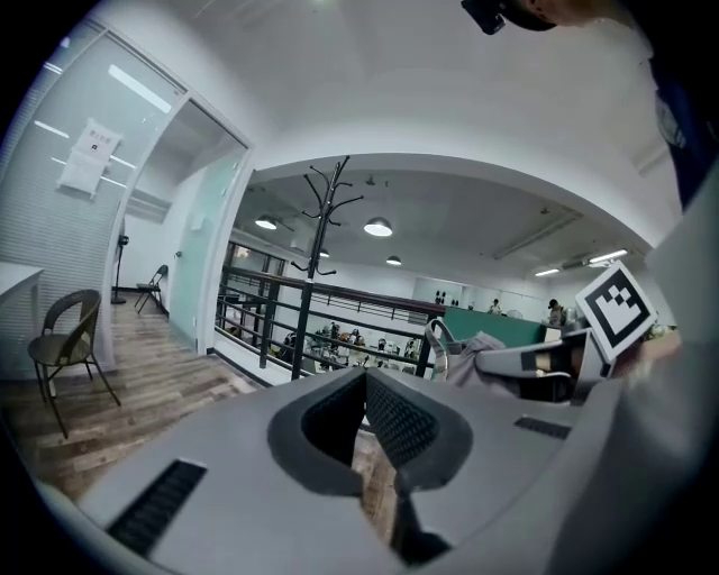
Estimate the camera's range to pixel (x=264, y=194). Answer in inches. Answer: 150.4 in
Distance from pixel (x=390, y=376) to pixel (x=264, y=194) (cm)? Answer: 519.5 cm
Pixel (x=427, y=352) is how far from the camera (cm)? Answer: 103.8 cm
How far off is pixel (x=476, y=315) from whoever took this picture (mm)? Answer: 826 mm
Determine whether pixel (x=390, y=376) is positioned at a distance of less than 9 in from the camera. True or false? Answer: True
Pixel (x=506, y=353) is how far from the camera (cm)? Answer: 14.0 cm
